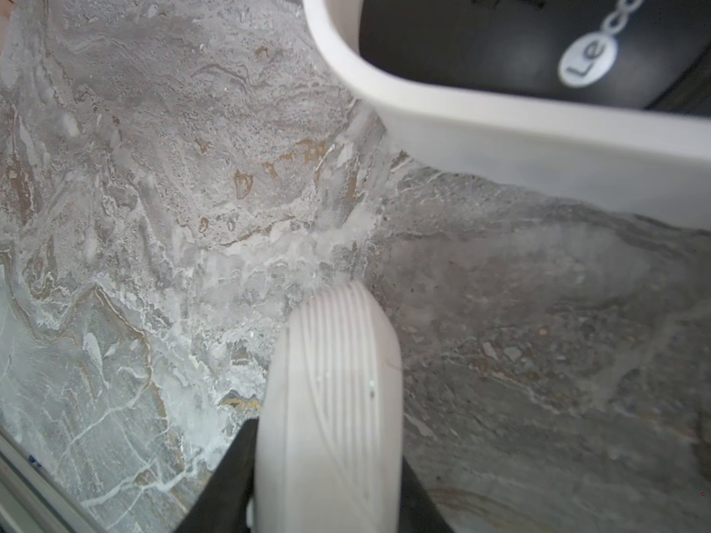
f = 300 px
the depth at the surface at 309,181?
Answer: 5.9 inches.
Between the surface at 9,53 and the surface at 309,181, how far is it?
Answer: 16.6 inches.
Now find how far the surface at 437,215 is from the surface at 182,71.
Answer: 7.6 inches.
